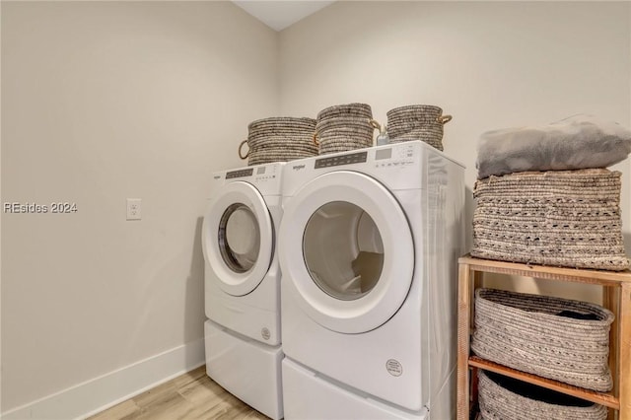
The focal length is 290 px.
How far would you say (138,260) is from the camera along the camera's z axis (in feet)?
5.02

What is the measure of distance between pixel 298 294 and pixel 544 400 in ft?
3.20

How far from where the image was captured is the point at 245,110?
207 centimetres

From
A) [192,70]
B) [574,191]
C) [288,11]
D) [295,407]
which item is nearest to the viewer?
[574,191]

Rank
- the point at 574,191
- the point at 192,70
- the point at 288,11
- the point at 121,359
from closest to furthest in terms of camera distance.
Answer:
the point at 574,191
the point at 121,359
the point at 192,70
the point at 288,11

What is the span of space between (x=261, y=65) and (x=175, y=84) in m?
0.76

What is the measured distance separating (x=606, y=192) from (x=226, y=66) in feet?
6.67

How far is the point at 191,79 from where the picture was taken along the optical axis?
176 cm

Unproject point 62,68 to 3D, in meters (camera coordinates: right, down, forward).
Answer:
(-1.11, -0.62, 1.29)

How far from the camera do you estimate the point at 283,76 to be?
2.34m

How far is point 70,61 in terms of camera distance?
4.30ft

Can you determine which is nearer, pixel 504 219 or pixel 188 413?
pixel 504 219

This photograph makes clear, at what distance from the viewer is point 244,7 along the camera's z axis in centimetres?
204

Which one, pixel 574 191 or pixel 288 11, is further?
pixel 288 11

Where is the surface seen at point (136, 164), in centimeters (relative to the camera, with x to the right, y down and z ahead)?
(-93, -24, 153)

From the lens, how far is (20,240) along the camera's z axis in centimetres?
119

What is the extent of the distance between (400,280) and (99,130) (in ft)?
4.94

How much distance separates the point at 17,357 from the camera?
1183mm

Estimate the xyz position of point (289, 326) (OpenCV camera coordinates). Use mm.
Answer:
(-107, 480, 1204)

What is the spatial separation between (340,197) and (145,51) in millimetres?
1381

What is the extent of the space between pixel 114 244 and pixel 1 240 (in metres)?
0.39

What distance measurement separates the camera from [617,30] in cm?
117

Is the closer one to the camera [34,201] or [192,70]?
[34,201]
